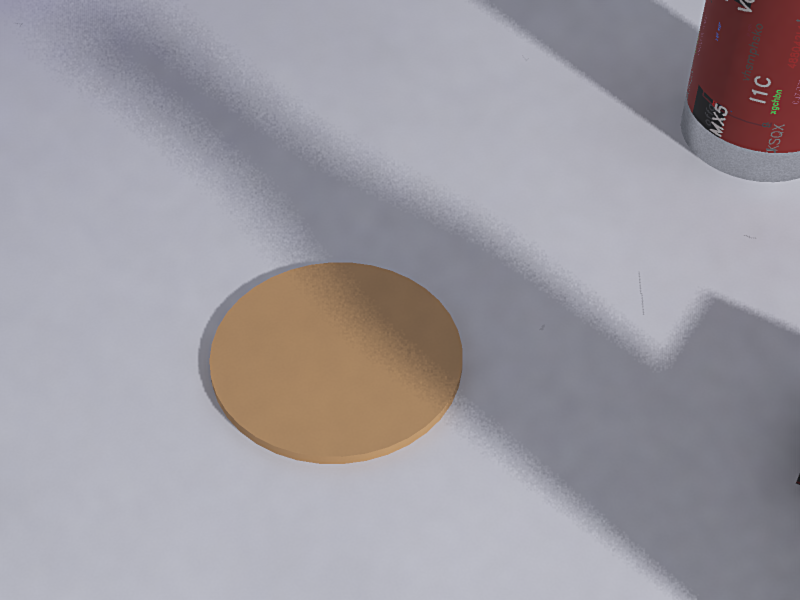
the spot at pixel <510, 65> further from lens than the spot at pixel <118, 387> yep
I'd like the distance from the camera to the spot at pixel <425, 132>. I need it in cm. 52.7cm
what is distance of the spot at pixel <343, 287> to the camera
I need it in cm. 46.4cm
